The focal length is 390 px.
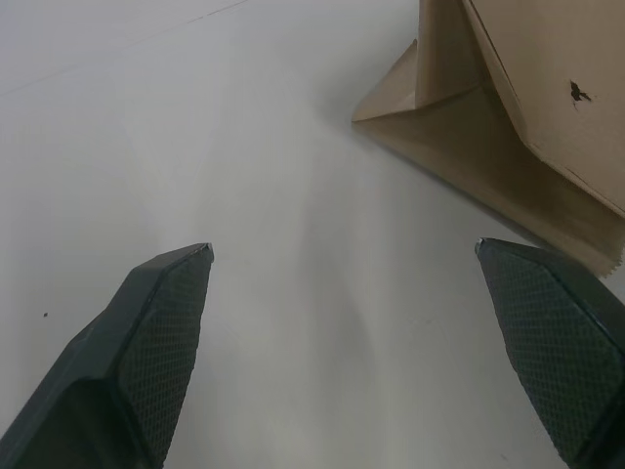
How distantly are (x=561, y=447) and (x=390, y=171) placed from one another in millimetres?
139

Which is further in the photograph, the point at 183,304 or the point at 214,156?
the point at 214,156

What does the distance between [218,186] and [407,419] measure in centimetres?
12.8

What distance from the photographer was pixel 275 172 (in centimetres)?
18.8

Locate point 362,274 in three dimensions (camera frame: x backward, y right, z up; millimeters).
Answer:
(-163, 21, -16)

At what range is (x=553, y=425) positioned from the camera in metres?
0.069

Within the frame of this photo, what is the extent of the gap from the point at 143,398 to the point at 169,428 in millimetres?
13

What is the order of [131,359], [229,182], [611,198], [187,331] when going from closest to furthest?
[131,359] < [187,331] < [611,198] < [229,182]

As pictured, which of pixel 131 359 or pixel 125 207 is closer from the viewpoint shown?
pixel 131 359

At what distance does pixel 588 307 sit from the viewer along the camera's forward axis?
6.3 cm

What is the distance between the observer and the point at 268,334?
0.492 feet

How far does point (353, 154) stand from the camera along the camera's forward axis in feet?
0.634

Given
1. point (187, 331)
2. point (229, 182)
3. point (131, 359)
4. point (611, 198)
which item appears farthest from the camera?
point (229, 182)

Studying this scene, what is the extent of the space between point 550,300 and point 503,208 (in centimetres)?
11.2

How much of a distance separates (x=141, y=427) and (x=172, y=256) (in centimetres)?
3.5

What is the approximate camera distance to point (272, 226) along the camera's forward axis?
0.572 feet

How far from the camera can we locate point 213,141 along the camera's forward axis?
0.645ft

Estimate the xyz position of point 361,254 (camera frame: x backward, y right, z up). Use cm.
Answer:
(-16.7, 2.1, -0.8)

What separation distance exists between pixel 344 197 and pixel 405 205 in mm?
29

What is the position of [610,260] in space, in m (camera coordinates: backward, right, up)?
(-0.159, 0.125, -0.010)

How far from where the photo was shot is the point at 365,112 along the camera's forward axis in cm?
19.7

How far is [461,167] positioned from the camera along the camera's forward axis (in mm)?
176
